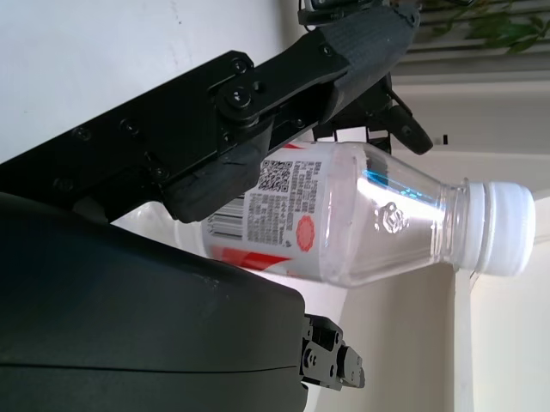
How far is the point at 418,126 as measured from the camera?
27.6 centimetres

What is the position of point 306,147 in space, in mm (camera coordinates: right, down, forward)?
(9, -22, 123)

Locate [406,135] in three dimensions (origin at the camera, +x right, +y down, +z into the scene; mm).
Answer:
(103, -59, 278)

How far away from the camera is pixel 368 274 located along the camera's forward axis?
11.5cm

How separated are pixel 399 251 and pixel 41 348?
0.096 meters

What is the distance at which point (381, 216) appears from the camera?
0.359 ft

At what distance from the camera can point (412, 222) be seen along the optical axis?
0.356 ft

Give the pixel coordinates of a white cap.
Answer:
(503, 227)

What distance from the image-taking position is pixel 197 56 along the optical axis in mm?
211

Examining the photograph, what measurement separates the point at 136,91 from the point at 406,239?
151mm

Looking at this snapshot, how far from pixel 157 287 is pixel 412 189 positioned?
0.085 metres

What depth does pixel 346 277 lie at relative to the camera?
11.5 cm

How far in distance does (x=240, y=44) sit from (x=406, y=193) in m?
0.195

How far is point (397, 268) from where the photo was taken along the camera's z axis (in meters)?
0.114

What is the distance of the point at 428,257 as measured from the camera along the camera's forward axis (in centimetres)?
11.1
